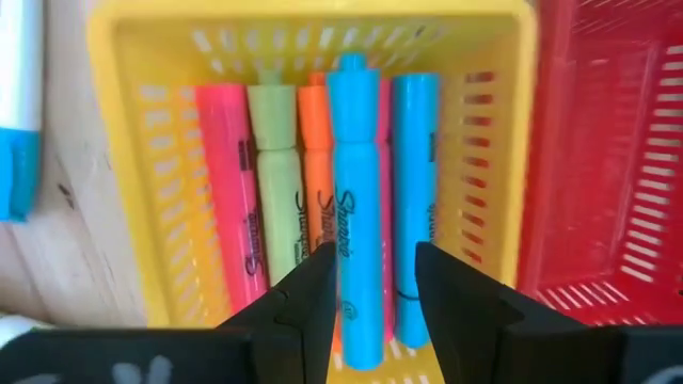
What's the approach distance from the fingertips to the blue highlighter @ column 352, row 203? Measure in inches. 0.8 in more.
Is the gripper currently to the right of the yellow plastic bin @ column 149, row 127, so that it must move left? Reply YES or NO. YES
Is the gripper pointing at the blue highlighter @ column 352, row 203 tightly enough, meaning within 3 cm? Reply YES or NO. YES
